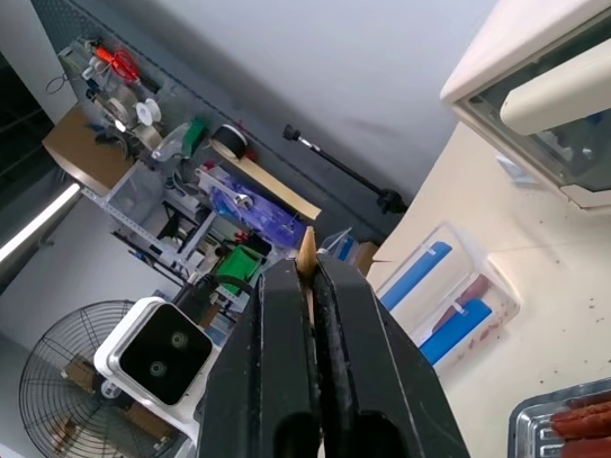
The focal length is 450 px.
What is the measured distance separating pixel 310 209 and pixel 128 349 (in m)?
1.113

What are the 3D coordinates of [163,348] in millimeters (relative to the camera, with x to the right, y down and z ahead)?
(-73, 61, 223)

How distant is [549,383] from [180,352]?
0.280 metres

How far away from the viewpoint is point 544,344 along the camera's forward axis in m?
0.372

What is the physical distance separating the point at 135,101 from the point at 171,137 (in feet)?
0.525

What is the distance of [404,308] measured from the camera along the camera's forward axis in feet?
1.852

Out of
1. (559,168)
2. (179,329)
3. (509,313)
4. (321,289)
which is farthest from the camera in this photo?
(509,313)

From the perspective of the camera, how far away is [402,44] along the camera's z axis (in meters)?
0.898

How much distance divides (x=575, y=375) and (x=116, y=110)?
142.1cm

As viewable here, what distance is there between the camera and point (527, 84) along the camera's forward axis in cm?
27.1

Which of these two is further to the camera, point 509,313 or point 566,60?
point 509,313

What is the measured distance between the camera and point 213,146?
1.294m

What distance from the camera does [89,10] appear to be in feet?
3.898

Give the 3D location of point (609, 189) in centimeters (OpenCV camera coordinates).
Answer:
(23.4, -3.0, 35.0)

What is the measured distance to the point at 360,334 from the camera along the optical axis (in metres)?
0.068

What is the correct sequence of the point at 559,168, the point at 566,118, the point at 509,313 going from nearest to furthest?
the point at 566,118, the point at 559,168, the point at 509,313

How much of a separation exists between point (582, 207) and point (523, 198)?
0.484 ft

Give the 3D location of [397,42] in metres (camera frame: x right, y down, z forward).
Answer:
(0.183, -0.374, 0.898)

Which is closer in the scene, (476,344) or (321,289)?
(321,289)

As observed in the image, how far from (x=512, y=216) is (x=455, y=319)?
182 mm

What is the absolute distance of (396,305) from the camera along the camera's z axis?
0.566 metres

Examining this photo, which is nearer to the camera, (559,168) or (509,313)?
(559,168)

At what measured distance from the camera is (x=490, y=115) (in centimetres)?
36.4
